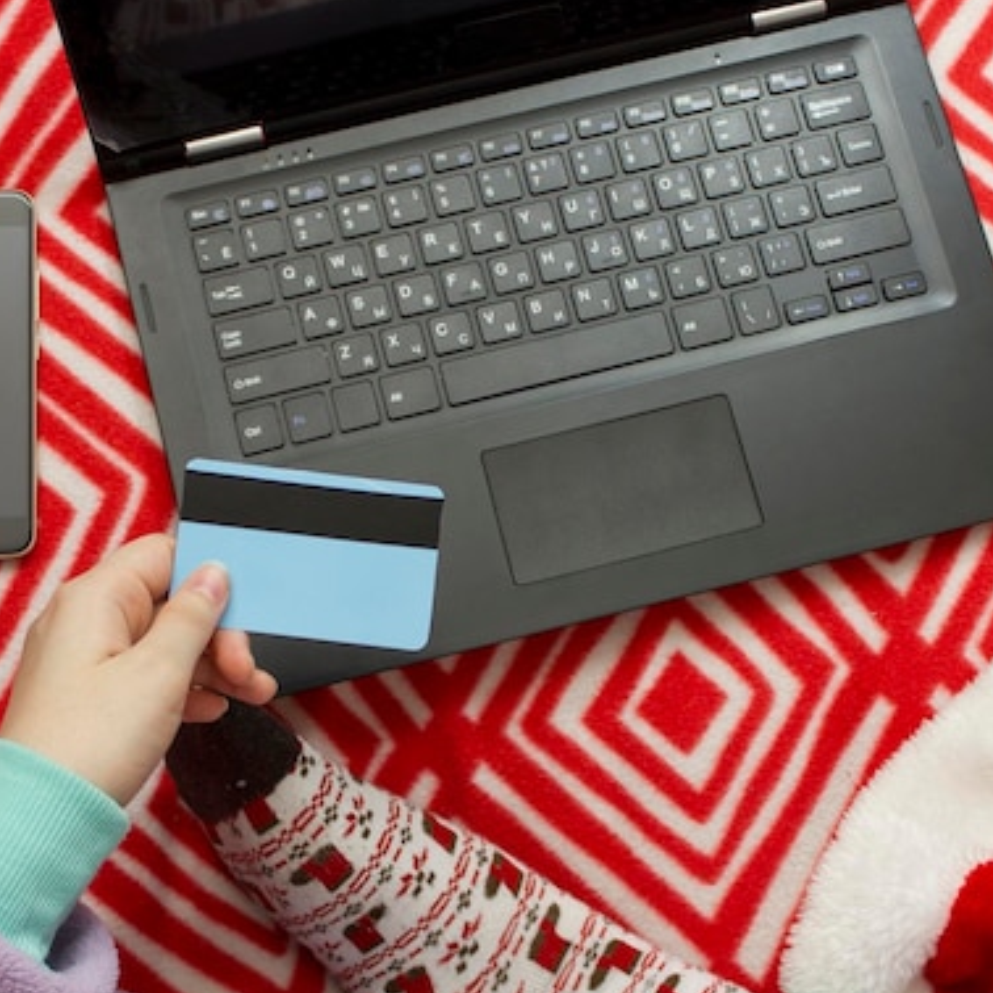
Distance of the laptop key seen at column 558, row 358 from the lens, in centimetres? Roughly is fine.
~102 cm.
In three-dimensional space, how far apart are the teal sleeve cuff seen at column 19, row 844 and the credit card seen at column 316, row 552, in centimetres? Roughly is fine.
~14 cm.
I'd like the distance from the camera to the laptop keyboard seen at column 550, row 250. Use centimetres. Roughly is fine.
~103 cm.
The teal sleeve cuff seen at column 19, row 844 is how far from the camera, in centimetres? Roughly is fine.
~92 cm.
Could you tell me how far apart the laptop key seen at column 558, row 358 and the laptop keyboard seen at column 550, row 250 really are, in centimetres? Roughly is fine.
~4 cm.
